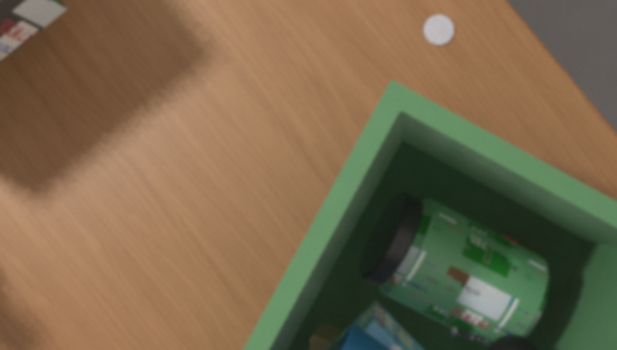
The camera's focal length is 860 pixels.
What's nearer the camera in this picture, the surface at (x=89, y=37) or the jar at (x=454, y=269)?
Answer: the jar at (x=454, y=269)
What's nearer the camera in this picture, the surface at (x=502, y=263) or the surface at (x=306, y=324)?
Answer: the surface at (x=502, y=263)
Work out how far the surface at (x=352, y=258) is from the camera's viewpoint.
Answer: 710 mm
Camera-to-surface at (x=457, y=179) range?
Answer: 703 mm
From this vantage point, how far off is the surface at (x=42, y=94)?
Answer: 748 mm
